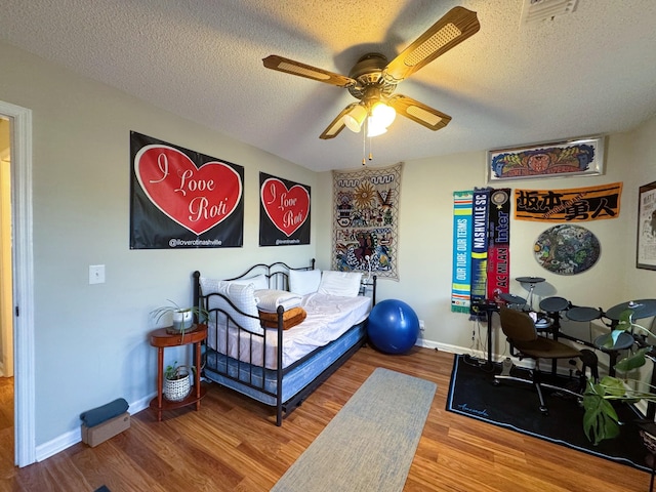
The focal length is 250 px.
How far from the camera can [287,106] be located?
202 cm

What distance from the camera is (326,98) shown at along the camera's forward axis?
1911 mm

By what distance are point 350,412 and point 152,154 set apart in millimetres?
2634

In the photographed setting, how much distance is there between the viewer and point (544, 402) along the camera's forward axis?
221 cm

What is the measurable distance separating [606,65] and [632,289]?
203 cm

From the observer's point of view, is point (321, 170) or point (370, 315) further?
point (321, 170)

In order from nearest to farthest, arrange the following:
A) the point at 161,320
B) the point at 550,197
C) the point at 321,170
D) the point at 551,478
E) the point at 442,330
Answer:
the point at 551,478 < the point at 161,320 < the point at 550,197 < the point at 442,330 < the point at 321,170

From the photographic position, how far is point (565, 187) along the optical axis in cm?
267

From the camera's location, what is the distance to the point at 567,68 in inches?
60.6

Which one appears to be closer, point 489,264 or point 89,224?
point 89,224

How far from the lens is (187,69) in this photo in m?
1.62

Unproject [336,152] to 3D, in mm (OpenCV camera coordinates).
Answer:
(106, -1146, 3100)

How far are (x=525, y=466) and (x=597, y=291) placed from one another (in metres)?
2.01

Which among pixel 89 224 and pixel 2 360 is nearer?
pixel 89 224

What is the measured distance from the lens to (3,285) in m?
2.41

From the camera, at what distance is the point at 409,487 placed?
143 cm

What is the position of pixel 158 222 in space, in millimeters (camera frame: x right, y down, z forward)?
(-1402, -191, 2098)

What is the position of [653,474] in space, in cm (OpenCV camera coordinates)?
(166, 116, 129)

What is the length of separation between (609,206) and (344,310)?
2.82 metres

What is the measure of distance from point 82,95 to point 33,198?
0.76m

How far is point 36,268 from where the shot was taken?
1.55m

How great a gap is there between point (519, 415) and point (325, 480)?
1655 millimetres

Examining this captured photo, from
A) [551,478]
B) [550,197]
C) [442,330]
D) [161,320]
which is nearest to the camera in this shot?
[551,478]
